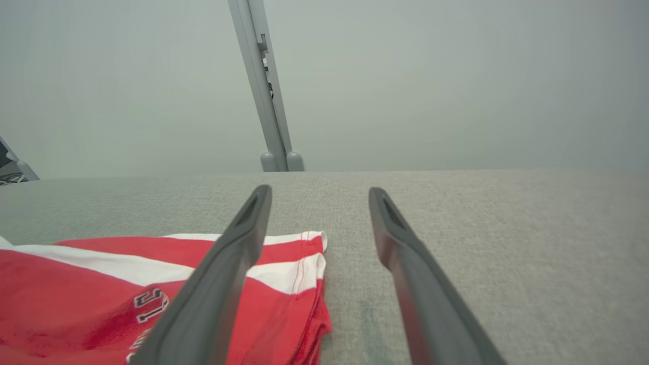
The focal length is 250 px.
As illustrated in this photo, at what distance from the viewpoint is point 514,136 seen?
1.608 feet

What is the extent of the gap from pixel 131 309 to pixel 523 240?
0.261m

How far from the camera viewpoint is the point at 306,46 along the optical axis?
18.49 inches

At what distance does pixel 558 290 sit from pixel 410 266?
148 millimetres

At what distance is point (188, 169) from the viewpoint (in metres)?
0.695

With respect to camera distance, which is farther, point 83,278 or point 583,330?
point 83,278

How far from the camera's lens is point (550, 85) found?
42.5cm

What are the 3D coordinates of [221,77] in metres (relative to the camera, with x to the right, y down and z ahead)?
(-0.219, -0.224, 0.531)

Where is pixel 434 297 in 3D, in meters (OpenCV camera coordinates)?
(0.029, 0.031, 0.064)

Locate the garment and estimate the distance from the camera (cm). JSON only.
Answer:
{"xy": [101, 289], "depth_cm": 15.0}

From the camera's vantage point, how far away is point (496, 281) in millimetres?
156

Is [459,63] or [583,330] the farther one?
[459,63]

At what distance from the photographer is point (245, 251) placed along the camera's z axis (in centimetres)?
7.9

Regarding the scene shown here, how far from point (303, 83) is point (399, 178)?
1.073 ft

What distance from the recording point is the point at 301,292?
137mm

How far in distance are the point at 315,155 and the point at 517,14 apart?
451mm

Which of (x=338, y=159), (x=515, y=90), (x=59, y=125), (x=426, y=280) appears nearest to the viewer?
(x=426, y=280)

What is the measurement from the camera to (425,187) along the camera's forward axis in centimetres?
26.0
